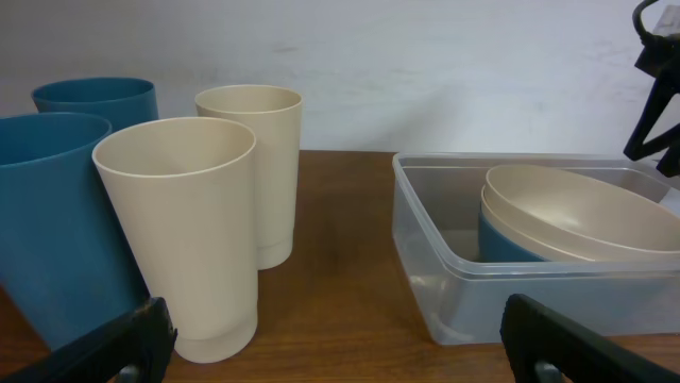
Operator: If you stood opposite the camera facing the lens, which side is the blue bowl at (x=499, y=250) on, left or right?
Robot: Left
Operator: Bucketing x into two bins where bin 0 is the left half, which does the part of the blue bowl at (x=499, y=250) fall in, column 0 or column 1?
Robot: Column 1
